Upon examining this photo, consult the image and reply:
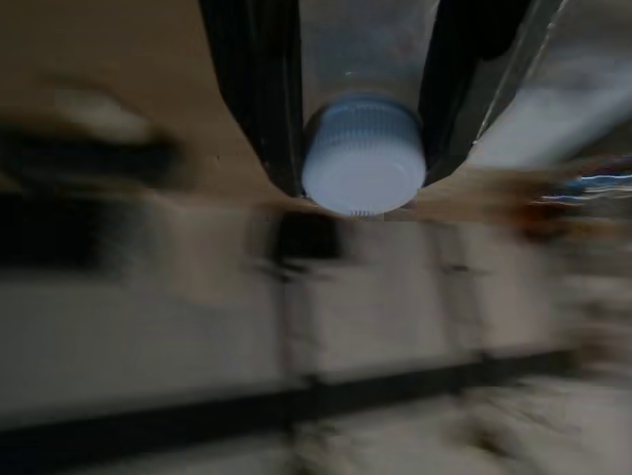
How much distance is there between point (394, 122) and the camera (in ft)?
0.262

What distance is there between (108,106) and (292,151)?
1.229 feet

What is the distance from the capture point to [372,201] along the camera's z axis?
0.295 feet

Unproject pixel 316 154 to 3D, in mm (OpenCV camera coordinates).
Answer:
(0, -17, 82)

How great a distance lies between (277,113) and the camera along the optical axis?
2.75 inches

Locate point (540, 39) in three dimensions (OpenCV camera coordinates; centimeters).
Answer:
(3.4, -3.0, 6.1)

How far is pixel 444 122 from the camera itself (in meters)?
0.075

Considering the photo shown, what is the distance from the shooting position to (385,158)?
0.079 m

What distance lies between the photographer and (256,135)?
0.246 feet

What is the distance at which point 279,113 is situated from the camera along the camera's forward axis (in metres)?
0.070

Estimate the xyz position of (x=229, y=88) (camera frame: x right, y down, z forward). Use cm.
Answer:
(-1.4, -2.5, 6.8)

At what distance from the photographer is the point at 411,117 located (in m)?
0.083

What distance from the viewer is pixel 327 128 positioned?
81 mm
